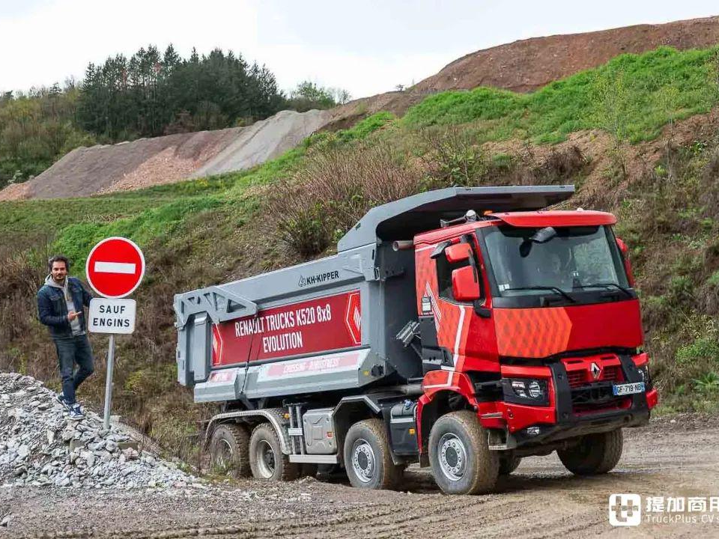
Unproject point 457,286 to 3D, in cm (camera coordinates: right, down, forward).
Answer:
(89, 15, 802)

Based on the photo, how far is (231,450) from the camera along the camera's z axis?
12.1 m

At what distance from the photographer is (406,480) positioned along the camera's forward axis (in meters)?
10.2

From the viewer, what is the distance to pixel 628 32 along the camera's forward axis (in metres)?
36.0

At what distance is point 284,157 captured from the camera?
118 feet

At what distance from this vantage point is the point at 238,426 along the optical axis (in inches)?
478

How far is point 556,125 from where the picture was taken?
1009 inches

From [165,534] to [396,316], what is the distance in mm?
3672

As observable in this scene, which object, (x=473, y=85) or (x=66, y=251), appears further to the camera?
(x=473, y=85)

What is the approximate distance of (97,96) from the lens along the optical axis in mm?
79002

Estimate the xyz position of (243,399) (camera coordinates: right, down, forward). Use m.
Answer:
(-1.57, 1.75, 11.81)

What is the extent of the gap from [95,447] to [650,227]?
39.1 feet

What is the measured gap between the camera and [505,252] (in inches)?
320

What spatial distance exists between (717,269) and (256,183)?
21705 mm

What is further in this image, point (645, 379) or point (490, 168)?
point (490, 168)

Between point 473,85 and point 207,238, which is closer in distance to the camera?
point 207,238

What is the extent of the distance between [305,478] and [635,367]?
3.82 metres

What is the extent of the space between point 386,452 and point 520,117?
67.9 feet

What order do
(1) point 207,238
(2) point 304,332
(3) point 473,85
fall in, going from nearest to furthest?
(2) point 304,332 → (1) point 207,238 → (3) point 473,85

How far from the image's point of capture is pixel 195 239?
94.0 feet

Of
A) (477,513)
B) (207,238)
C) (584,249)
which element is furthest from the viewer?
(207,238)

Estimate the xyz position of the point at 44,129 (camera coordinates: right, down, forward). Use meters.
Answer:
(-27.86, -12.42, 77.62)

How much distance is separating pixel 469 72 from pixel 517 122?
43.8 feet
